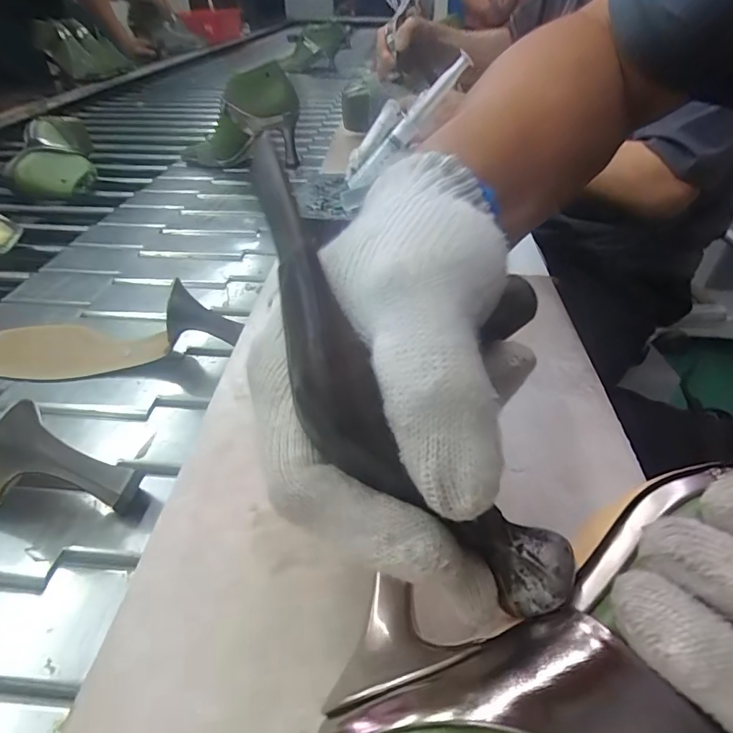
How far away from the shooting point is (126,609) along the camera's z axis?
19.2 cm

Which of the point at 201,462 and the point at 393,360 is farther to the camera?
the point at 201,462

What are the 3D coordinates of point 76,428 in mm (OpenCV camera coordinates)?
(-217, 46, 349)

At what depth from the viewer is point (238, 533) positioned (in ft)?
0.718

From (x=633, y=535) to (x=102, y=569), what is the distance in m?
0.268

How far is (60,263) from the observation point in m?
0.542

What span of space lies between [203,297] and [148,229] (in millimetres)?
202

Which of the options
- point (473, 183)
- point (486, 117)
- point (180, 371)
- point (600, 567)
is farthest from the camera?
point (180, 371)

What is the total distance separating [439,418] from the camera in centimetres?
11.7

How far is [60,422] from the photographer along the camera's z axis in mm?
352

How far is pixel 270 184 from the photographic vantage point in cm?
74.3

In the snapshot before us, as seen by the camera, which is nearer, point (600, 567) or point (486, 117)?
point (600, 567)

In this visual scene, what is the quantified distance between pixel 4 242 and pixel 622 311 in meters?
0.895

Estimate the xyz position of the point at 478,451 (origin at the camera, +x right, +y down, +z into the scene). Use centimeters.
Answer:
(2.8, 2.1, 11.7)

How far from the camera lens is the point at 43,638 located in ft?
0.769

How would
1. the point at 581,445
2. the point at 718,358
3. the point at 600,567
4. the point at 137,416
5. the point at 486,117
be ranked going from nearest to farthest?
the point at 600,567 → the point at 486,117 → the point at 581,445 → the point at 137,416 → the point at 718,358

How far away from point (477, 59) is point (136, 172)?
629mm

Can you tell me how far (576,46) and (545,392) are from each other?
0.210 metres

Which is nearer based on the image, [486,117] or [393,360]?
[393,360]

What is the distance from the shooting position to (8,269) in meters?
0.530

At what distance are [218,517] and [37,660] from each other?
113mm

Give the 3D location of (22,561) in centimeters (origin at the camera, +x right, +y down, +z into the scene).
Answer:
(-19.6, 11.1, 26.6)

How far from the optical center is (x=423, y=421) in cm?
11.8
